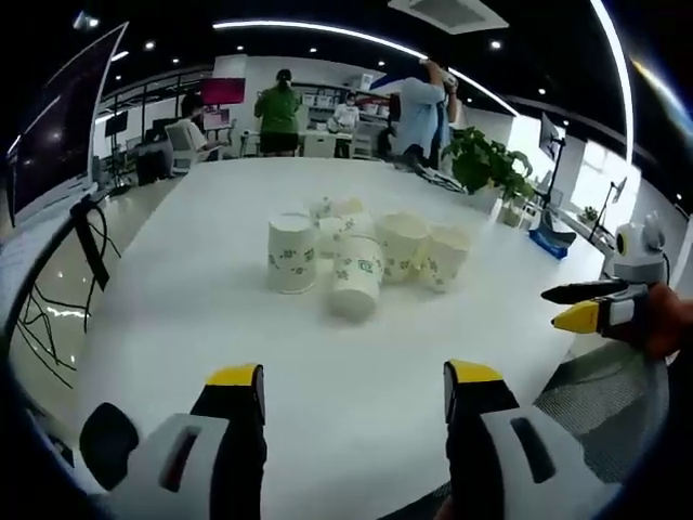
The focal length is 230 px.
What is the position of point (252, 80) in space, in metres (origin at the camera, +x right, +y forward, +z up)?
(-1.855, 2.993, 3.367)

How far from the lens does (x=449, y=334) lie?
265mm

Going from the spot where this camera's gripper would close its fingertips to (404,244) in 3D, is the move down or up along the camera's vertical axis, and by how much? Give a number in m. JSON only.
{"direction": "up", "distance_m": 0.073}

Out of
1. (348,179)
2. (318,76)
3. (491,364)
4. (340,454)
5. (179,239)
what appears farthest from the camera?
(318,76)

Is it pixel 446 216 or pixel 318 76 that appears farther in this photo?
pixel 318 76

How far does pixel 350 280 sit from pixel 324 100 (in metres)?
5.065

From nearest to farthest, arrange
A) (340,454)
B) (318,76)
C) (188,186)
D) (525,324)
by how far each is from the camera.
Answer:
1. (340,454)
2. (525,324)
3. (188,186)
4. (318,76)

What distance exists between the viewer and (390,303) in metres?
0.298

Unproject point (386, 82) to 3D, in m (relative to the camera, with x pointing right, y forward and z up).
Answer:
(0.800, 4.221, 4.244)

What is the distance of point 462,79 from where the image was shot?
3.220 meters

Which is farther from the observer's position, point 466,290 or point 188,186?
point 188,186

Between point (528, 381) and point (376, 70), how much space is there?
5.896m

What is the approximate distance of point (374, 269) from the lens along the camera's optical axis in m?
0.262

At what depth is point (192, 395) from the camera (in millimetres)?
148

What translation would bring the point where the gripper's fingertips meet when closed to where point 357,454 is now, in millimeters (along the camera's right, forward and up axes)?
(7, 15, -108)

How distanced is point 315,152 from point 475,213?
237.5 cm

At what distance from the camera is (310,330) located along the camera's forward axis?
244 mm

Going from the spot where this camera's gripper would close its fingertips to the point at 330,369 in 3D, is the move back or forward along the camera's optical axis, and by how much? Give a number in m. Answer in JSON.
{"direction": "forward", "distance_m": 0.083}

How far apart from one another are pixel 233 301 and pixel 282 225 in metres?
0.113

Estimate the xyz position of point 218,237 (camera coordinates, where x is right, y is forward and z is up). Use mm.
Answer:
(-244, 366, 43)

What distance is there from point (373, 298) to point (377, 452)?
156mm

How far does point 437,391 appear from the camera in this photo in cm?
19.7

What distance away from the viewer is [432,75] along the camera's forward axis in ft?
3.537

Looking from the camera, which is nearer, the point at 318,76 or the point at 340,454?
the point at 340,454

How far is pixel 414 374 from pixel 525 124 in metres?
6.417

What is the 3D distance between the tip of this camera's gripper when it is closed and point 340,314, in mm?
147

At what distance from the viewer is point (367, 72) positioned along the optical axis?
3.897m
